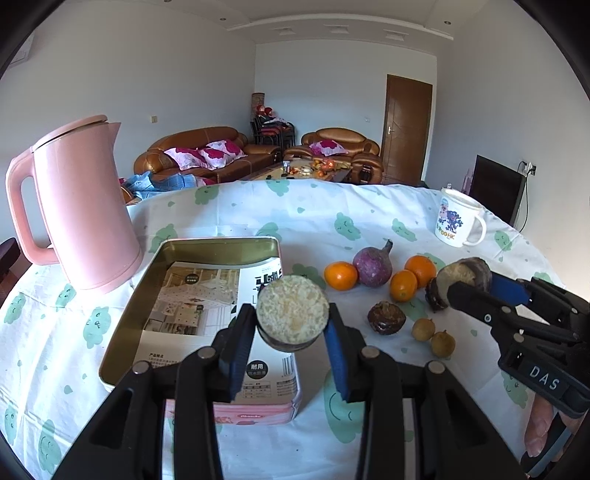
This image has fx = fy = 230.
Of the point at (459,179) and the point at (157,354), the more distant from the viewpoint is the point at (459,179).
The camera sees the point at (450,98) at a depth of 7.1 ft.
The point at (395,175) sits 12.5 ft from the camera.
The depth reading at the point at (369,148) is 10.8 ft.
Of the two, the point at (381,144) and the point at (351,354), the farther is the point at (381,144).
